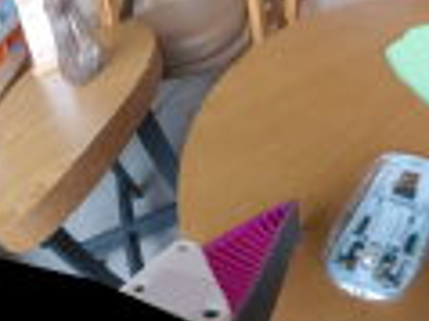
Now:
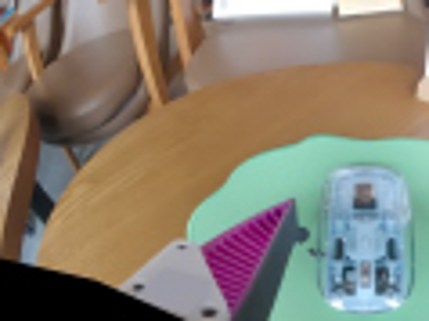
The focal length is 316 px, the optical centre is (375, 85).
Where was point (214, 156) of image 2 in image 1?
[387, 28]
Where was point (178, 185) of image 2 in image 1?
[367, 39]
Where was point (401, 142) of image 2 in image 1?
out of view
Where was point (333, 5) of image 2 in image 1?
out of view
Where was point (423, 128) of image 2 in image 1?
out of view
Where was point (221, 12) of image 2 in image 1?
out of view
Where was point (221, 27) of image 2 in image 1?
out of view
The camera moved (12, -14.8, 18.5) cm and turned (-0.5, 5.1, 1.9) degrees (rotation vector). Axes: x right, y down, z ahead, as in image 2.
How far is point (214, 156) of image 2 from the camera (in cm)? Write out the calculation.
Same point in image 1: (387, 28)
Lens distortion: too large to triangulate
Depth ≈ 25.4 cm
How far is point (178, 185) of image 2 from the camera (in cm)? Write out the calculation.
Same point in image 1: (367, 39)
Lens distortion: too large to triangulate
Depth ≈ 22.3 cm
